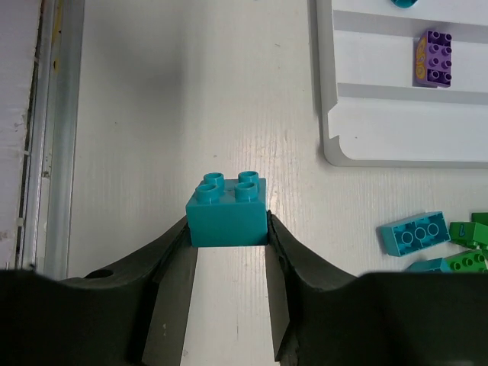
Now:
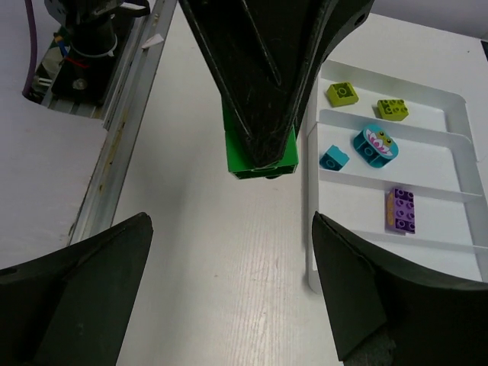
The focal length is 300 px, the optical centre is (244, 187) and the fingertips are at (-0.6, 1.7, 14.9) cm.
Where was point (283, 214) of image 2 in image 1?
[289, 76]
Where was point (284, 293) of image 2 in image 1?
[297, 168]
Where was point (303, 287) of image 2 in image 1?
[319, 160]
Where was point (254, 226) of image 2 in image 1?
[255, 95]
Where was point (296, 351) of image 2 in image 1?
[314, 228]
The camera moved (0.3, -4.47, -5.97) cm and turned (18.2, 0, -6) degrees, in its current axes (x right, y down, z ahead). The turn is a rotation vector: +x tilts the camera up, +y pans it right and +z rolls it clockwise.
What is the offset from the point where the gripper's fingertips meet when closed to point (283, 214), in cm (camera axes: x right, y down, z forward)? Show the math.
In image 1: (289, 76)
Lens distortion: small
Corrected for the turn = (289, 76) rotated by (-18.2, 0, 6) degrees = (292, 181)
Disparity in y = 181 − 214 = -33 px
Pixels from centre = 181 − 187 = -6 px
Depth = (focal length × move down − pixels from centre × move ahead) ÷ disparity = (300 × (-4.47) − (-6) × (-5.97)) ÷ (-33) = (-1341 − 35.82) ÷ (-33) = -1376.82 ÷ (-33) = 41.7 cm
Right of the camera = (x − centre x) × depth ÷ focal length = (283 − 244) × 41.7 ÷ 300 = 5.4 cm
Down from the camera = (y − centre y) × depth ÷ focal length = (214 − 187) × 41.7 ÷ 300 = 3.8 cm
From the fingertips = (right, down, depth) − fingertips = (5.4, 3.8, 41.7) − (-0.6, 1.7, 14.9) = (6.0, 2.1, 26.8) cm
Is that point where the fingertips would close? no
